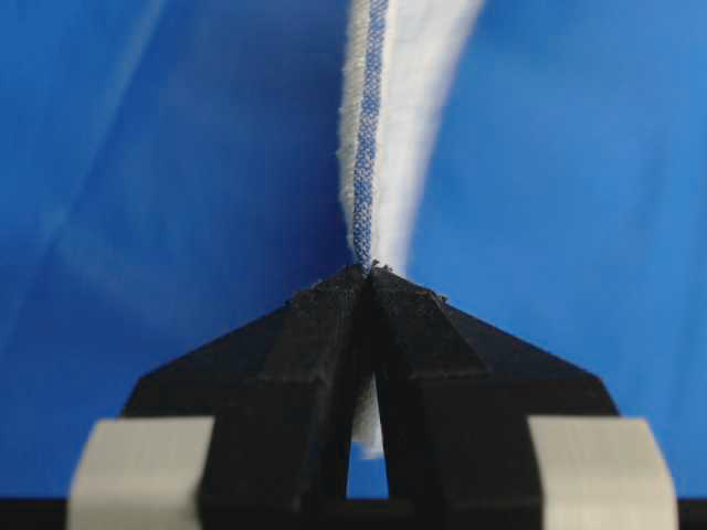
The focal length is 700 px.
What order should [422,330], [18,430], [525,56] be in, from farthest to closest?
[525,56], [18,430], [422,330]

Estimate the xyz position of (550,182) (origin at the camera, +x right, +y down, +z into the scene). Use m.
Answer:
(0.101, -0.038, 0.339)

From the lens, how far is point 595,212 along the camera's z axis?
0.337m

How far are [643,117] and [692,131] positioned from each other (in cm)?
2.6

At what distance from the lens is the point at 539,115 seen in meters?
0.347

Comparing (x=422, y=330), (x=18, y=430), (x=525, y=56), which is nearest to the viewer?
(x=422, y=330)

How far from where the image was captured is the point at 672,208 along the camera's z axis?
341 millimetres

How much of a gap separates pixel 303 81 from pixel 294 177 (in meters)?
0.050

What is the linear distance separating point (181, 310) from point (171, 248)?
0.029 metres

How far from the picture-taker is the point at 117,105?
0.330 meters

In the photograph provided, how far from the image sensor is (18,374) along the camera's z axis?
0.961 feet

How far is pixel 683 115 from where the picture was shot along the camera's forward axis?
0.354m

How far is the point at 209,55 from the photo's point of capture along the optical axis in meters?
0.341

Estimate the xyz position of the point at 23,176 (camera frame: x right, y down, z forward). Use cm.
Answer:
(-14.2, -3.8, 31.4)

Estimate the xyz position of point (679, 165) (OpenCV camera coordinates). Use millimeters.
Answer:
(168, -47, 347)

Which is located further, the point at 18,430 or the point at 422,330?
the point at 18,430

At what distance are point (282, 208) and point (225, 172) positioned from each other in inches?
1.23

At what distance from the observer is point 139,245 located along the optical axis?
0.313 m

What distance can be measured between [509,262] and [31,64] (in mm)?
241

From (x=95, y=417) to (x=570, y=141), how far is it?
253 millimetres

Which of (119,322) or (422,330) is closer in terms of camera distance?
(422,330)

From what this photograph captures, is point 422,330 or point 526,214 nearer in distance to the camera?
point 422,330

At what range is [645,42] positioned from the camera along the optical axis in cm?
36.2
